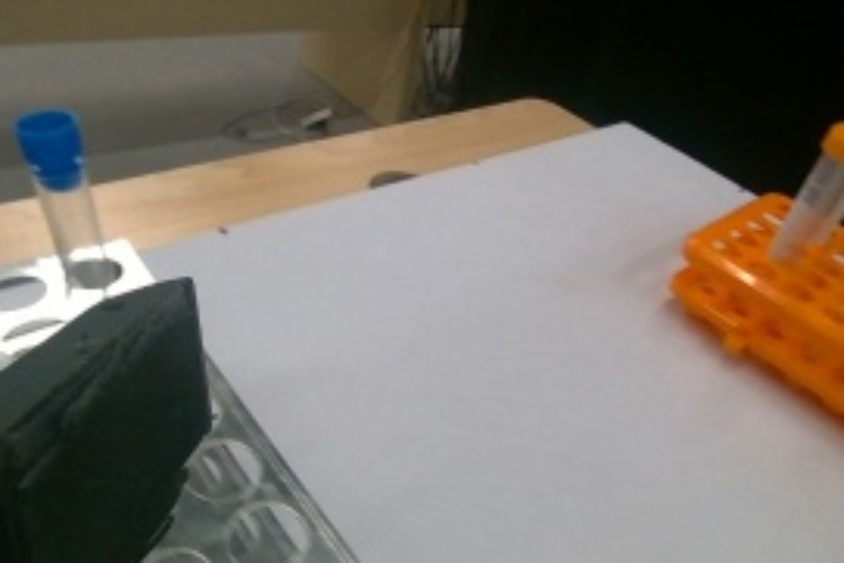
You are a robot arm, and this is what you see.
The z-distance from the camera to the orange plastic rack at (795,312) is 35 centimetres.
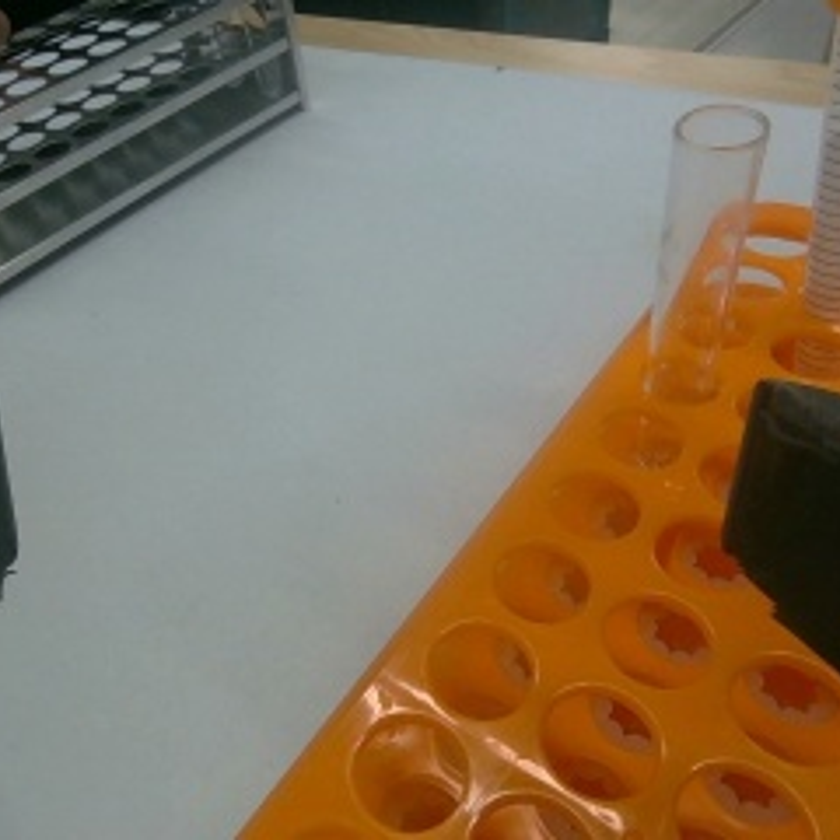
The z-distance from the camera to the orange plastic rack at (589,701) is 13 centimetres.
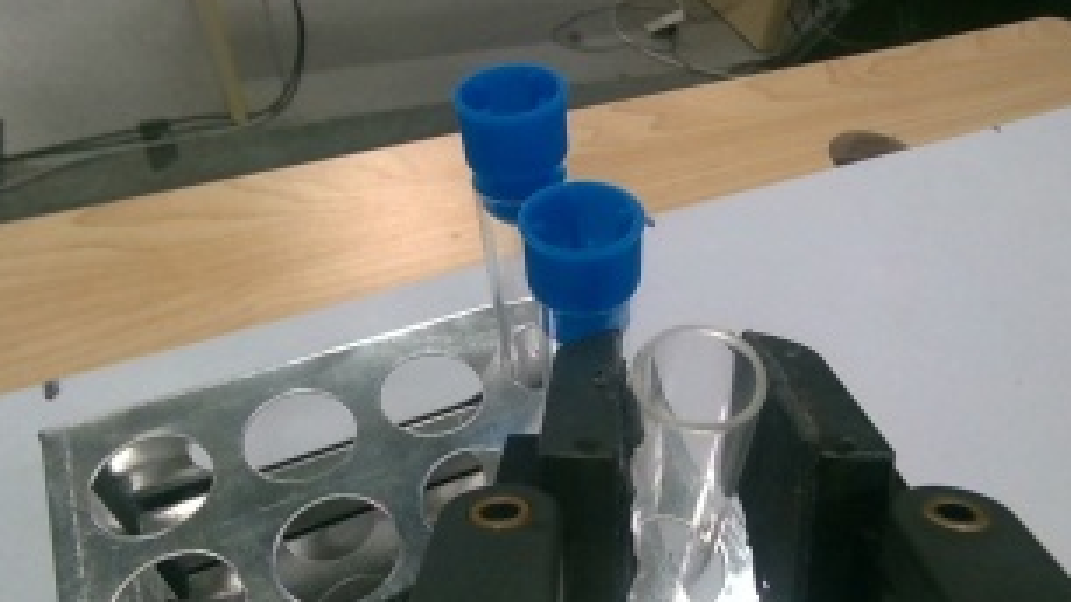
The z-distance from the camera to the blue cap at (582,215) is 9 centimetres.
